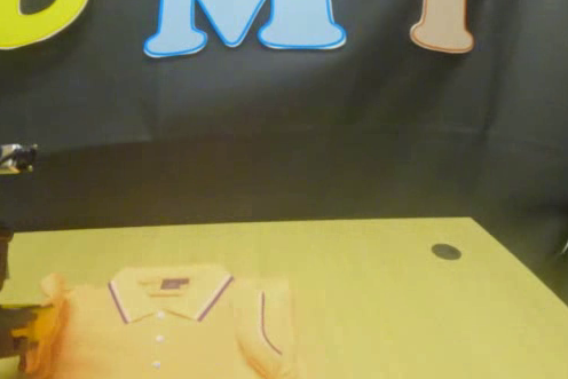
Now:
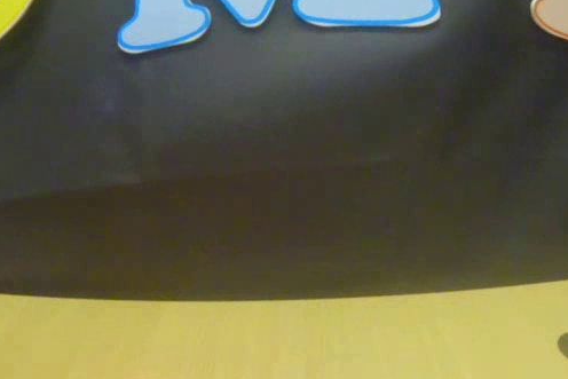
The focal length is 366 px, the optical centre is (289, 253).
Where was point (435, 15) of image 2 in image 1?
[342, 41]
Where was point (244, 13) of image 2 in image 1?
[228, 38]
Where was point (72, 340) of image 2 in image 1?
[93, 250]
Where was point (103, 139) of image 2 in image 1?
[129, 111]
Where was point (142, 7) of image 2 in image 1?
[163, 27]
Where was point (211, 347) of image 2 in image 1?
[195, 246]
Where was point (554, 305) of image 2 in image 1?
[431, 226]
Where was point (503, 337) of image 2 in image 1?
[391, 242]
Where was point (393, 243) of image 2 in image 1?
[314, 183]
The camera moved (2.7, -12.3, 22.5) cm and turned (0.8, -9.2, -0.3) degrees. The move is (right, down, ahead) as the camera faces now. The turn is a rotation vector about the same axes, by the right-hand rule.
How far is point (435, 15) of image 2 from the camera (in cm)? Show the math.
In image 1: (342, 41)
Lens distortion: too large to triangulate
Estimated depth ≈ 28.2 cm
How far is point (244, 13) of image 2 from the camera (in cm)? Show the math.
In image 1: (228, 38)
Lens distortion: too large to triangulate
Estimated depth ≈ 29.4 cm
